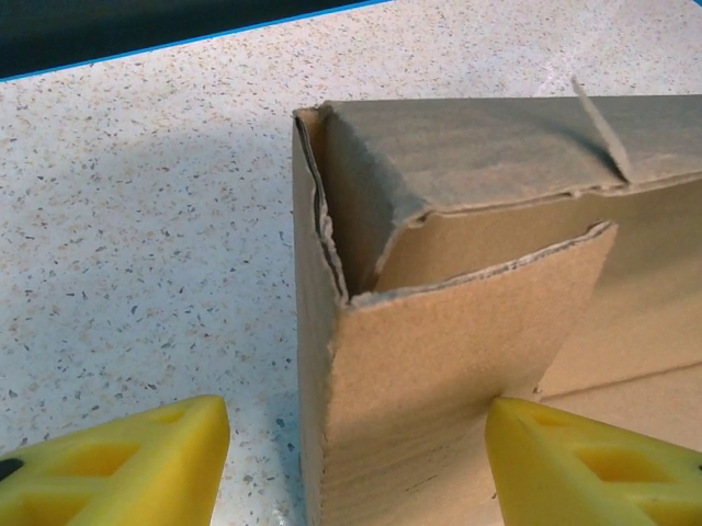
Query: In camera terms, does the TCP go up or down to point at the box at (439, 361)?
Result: up
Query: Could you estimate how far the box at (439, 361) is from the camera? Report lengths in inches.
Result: 2.9
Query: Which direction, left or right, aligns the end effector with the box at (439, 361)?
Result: right
